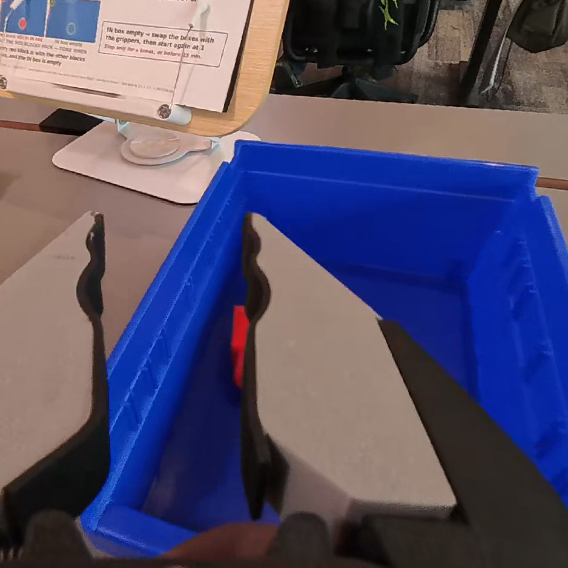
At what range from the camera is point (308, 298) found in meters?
0.102

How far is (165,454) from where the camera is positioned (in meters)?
0.302

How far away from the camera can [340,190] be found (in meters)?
0.406

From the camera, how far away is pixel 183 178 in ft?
1.737

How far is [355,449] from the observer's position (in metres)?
0.075

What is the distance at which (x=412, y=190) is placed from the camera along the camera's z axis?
1.298 feet

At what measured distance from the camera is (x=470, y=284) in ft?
1.421
